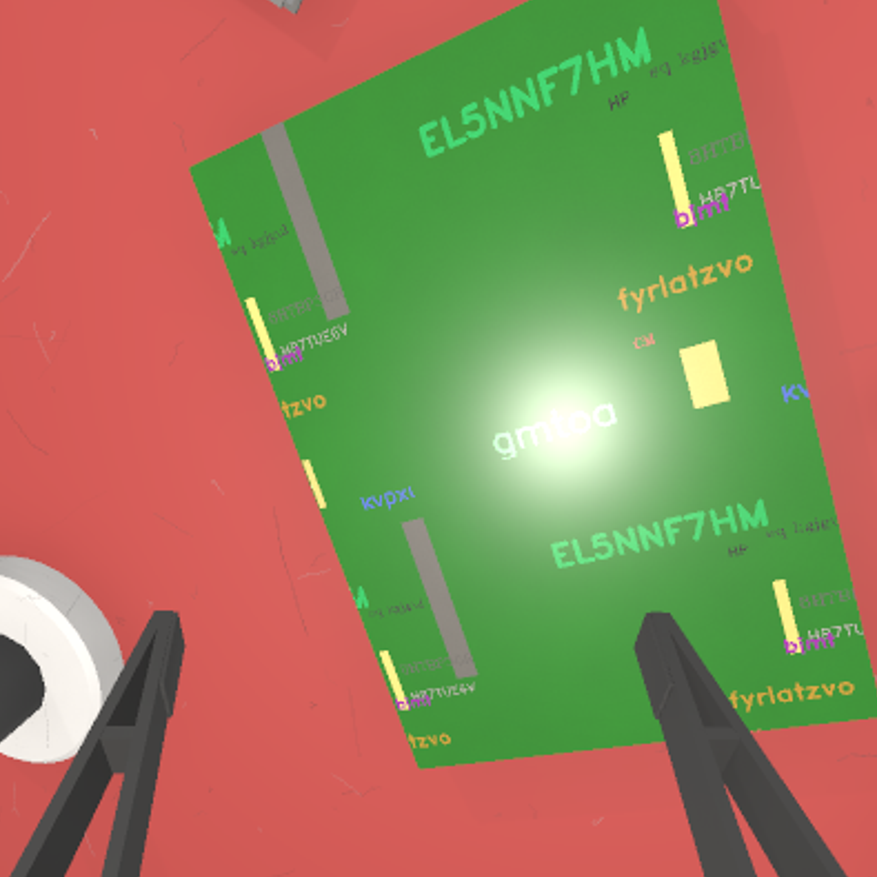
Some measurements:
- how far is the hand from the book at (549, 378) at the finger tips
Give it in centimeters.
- 11.7cm
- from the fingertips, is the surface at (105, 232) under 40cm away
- yes
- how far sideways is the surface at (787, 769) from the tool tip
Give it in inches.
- right: 5.1in
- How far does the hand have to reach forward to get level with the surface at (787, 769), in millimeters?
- 52mm
